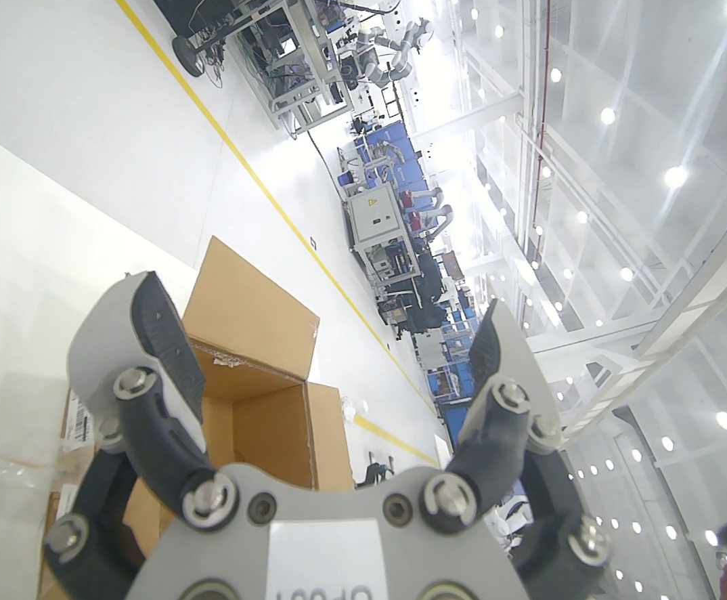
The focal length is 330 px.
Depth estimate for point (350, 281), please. 421.8 centimetres
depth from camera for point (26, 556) 25.8 centimetres
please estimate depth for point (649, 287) 455.3 centimetres
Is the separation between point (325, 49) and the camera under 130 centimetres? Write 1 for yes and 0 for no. 0
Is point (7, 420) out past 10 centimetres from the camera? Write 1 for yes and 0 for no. 1
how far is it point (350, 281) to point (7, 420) 396.2 centimetres
